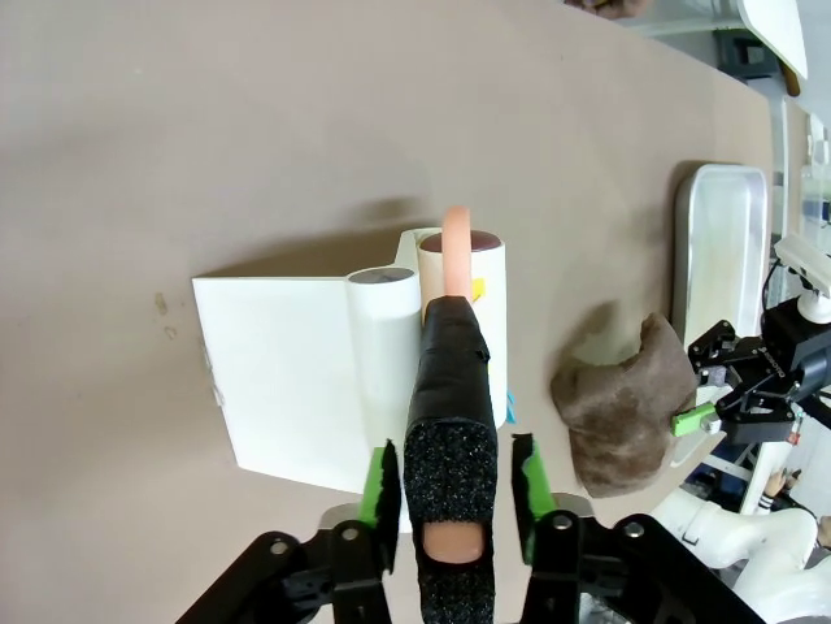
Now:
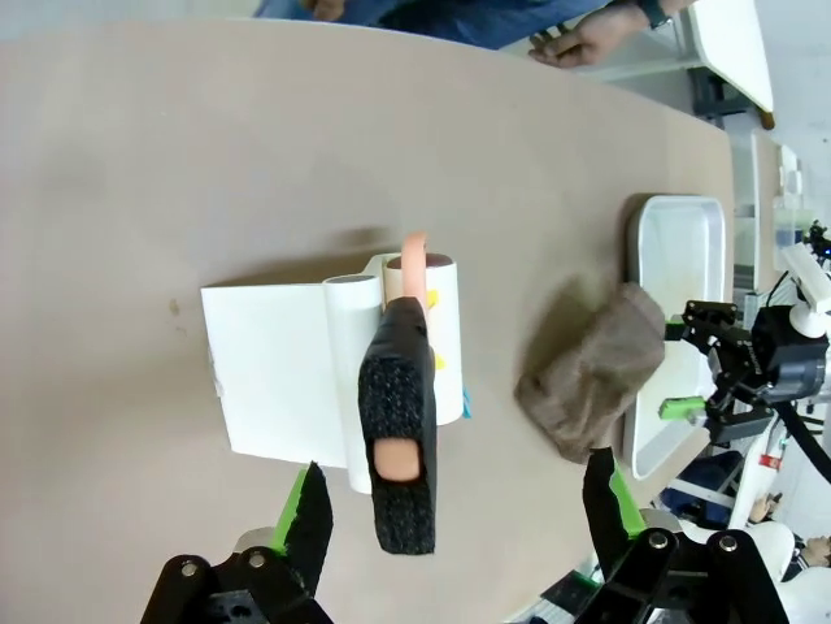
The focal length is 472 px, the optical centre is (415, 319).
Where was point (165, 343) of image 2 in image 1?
[153, 347]
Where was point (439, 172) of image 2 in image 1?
[479, 132]
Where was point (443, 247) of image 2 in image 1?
[483, 220]
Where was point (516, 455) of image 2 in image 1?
[552, 448]
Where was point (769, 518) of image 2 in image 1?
[784, 493]
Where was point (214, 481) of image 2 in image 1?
[219, 499]
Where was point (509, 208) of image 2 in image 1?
[556, 175]
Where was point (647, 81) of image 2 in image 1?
[672, 40]
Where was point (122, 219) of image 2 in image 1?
[94, 199]
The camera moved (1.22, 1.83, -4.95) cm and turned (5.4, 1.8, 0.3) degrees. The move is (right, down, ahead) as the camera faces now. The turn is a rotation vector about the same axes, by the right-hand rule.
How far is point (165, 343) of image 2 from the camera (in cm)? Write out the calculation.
Same point in image 1: (153, 347)
Lens distortion: too large to triangulate
Depth ≈ 24.1 cm
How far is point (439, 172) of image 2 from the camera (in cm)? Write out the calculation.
Same point in image 1: (479, 132)
Lens distortion: too large to triangulate
Depth ≈ 33.3 cm
